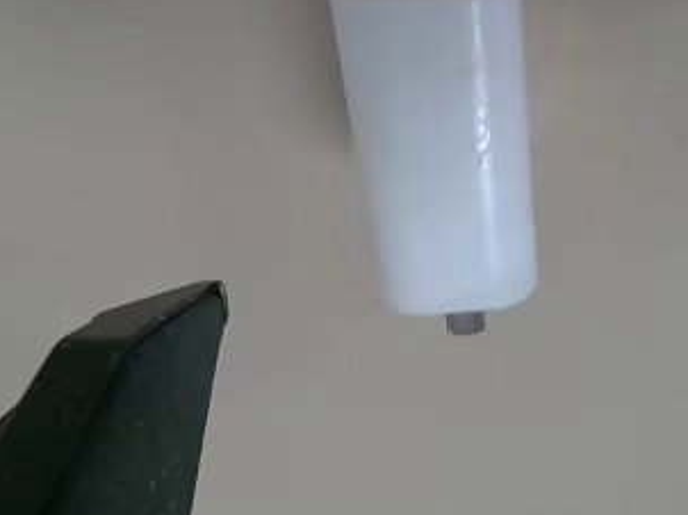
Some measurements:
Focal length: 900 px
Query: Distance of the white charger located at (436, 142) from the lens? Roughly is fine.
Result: Its depth is about 12 cm.
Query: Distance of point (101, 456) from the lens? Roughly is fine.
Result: Its depth is about 7 cm.
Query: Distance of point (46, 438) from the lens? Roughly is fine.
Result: Its depth is about 7 cm.
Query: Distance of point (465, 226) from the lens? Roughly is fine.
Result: Its depth is about 13 cm.
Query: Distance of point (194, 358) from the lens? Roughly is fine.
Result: Its depth is about 10 cm.
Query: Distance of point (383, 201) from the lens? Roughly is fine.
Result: Its depth is about 13 cm.
